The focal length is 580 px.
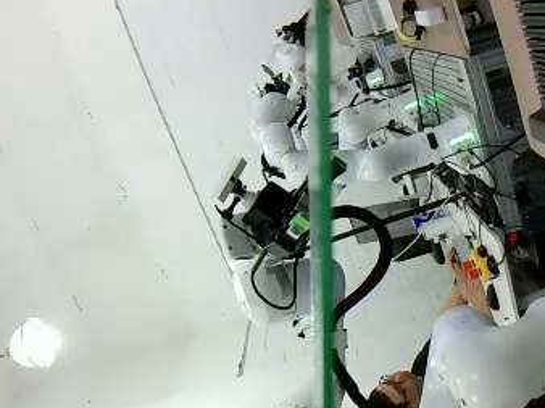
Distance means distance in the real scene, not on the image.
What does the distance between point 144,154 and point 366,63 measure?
2.08m

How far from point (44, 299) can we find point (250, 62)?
3.01 metres

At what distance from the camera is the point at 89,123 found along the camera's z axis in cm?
485.1

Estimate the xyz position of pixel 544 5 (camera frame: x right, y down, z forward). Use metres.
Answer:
(0.300, -0.233, 0.581)

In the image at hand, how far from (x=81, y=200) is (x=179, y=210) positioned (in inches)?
35.89

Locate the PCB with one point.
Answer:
(324, 253)

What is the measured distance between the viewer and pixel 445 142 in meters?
1.81

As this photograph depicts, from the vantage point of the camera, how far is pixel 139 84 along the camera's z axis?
474.7 centimetres

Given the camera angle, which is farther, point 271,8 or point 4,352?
point 4,352

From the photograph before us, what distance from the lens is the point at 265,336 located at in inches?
211.31

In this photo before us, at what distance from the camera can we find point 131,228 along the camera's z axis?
5187mm

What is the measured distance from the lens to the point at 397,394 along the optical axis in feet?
7.16

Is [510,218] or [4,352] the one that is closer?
[510,218]

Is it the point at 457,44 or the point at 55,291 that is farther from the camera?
the point at 55,291

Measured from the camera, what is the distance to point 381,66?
3.75 meters

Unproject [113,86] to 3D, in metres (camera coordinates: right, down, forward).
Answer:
(-1.341, -1.018, 4.745)

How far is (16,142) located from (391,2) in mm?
3789

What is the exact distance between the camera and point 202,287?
5448 mm
